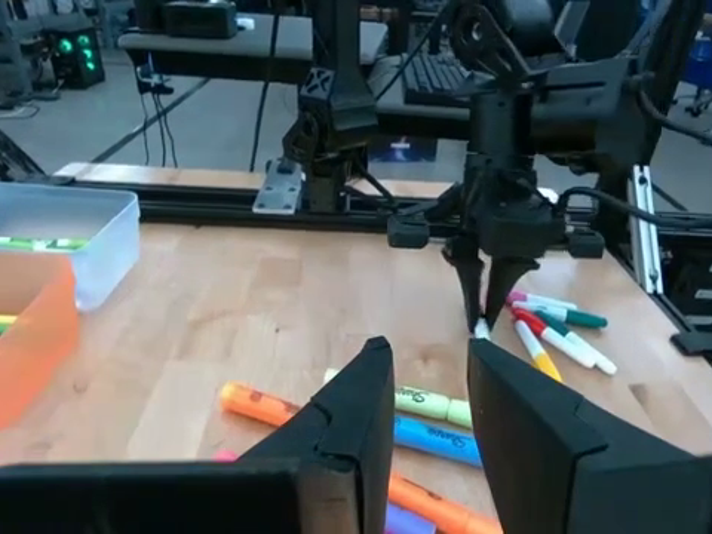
Find the real distance, not the image one, between the spot at pixel [463, 39] and the spot at pixel [637, 186].
[1] 6.1 inches [2] 12.7 inches
2
Which is further into the scene, the spot at pixel [138, 131] or the spot at pixel [463, 36]?
[1] the spot at pixel [463, 36] [2] the spot at pixel [138, 131]
2
Is the spot at pixel [463, 39] nearer than 9 inches to the camera or not?
[1] Yes [2] No
2
How far from the spot at pixel [463, 36] is the spot at pixel [356, 221]?
[1] 114.3 inches [2] 10.8 inches [3] 52.1 inches [4] 23.8 inches
2
Compute the norm of the vector from the spot at pixel [637, 493] to the spot at pixel [475, 39].
[1] 25.2 inches [2] 14.1 inches
2
I need to know: is the spot at pixel [475, 39] over 30 inches from the camera?
[1] Yes [2] No
2
